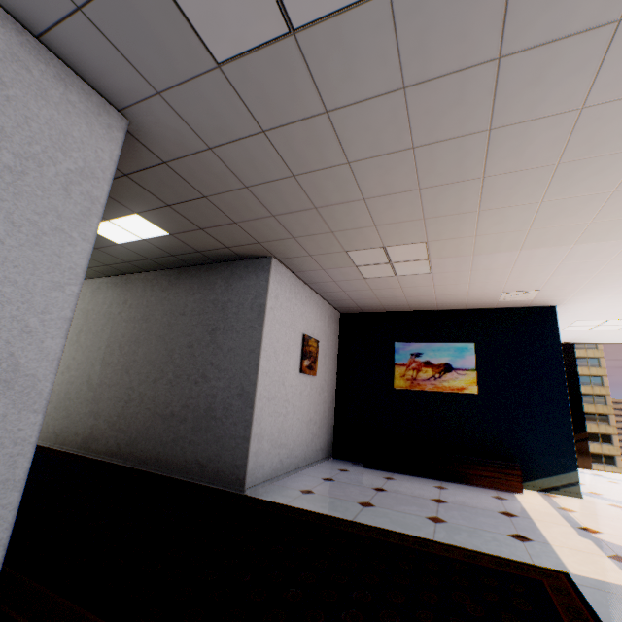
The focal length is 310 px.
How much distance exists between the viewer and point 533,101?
1914 mm

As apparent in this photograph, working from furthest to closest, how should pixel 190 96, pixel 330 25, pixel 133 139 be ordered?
pixel 133 139, pixel 190 96, pixel 330 25

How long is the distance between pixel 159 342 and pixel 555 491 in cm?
648

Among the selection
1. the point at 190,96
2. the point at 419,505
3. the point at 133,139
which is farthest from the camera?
the point at 419,505

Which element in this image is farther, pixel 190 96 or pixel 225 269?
pixel 225 269

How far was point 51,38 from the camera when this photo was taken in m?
1.77

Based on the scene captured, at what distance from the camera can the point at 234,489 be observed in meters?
3.64

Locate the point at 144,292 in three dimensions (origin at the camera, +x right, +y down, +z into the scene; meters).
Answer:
(-2.82, -0.32, 5.27)

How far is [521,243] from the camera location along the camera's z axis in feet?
11.6

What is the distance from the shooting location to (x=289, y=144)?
94.1 inches

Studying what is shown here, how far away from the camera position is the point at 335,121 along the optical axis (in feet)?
7.10

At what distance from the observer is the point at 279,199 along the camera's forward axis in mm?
3084

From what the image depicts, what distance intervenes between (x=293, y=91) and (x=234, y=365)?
3152 millimetres

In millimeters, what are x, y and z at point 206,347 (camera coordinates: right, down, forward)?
(-1479, 516, 4402)

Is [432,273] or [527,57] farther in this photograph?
[432,273]

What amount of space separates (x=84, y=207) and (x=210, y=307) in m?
2.66

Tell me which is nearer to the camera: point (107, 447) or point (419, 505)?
point (419, 505)

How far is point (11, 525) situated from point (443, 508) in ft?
12.9

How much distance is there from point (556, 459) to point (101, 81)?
704cm

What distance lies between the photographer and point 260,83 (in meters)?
1.93

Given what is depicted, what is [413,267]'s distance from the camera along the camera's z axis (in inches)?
172

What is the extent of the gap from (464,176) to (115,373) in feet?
18.0

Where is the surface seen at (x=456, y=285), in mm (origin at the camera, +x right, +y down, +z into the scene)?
(2279, -404, 4879)
